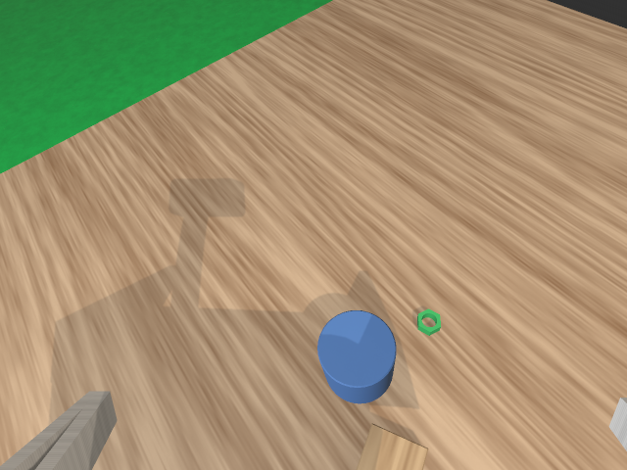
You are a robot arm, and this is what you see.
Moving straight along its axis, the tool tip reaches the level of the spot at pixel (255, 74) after 14.9 inches.
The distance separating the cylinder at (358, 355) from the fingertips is 4.6 inches.
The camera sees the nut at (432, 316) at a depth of 9.6 inches.
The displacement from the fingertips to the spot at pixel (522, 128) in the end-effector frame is 6.1 inches to the right, 0.9 inches up and 10.6 inches forward.
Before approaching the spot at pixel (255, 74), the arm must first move 3.0 inches to the left and 2.5 inches up.
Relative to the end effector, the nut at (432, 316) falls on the right.
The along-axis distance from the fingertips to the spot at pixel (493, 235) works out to 7.4 inches.
